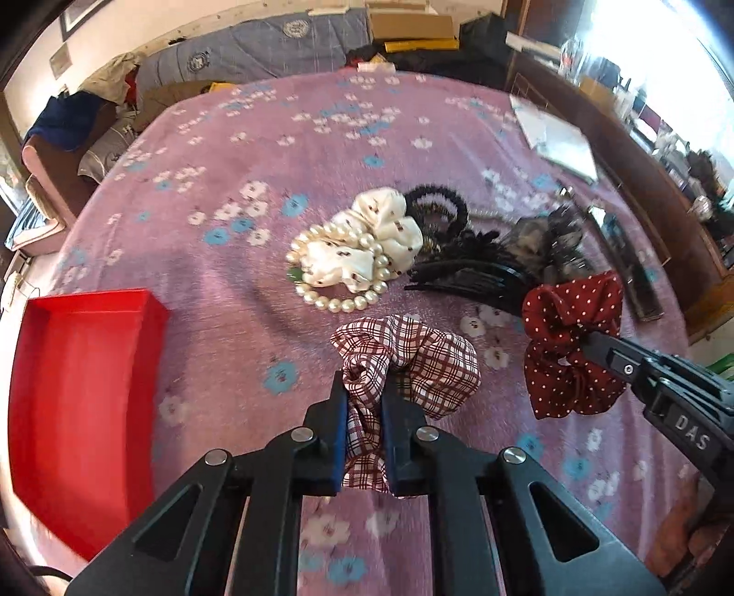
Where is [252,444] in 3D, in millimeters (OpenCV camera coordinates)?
(-71, 87, 153)

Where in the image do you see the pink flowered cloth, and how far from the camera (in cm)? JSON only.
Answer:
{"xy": [257, 321], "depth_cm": 19.0}

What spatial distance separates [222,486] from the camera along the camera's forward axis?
0.170 ft

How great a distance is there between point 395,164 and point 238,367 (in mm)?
249

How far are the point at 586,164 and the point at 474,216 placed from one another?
11.93 inches

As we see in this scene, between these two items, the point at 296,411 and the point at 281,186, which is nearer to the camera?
the point at 296,411

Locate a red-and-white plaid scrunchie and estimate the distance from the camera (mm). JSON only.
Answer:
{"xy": [426, 358], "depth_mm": 121}

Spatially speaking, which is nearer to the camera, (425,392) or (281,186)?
(425,392)

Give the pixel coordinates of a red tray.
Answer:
[83,389]

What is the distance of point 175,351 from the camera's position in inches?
6.92

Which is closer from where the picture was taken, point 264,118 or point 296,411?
point 296,411

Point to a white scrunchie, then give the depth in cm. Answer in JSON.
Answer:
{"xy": [353, 262], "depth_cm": 17.7}

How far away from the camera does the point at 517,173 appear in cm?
28.5

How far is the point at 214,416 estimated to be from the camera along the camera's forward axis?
0.519 ft

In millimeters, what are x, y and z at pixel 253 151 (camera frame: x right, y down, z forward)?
(-135, -188, 286)

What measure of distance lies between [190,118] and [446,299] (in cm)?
52.5

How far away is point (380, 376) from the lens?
0.111 m

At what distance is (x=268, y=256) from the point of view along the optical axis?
8.49 inches

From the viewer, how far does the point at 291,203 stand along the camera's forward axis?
24.3 cm

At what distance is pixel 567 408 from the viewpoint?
123 mm

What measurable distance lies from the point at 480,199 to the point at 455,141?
4.60 inches
